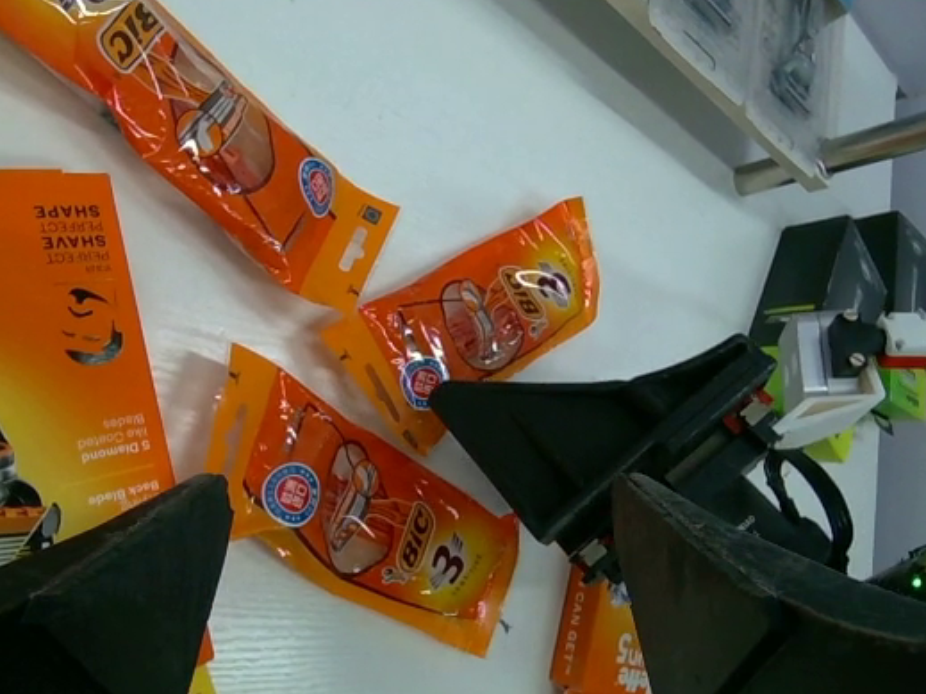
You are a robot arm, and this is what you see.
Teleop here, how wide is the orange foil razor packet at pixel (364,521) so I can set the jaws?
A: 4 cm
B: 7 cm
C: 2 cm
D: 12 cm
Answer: B
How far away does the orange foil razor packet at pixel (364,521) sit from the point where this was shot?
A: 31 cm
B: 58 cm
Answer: A
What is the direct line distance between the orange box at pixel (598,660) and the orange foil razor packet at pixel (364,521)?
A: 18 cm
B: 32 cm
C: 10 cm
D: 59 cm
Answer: A
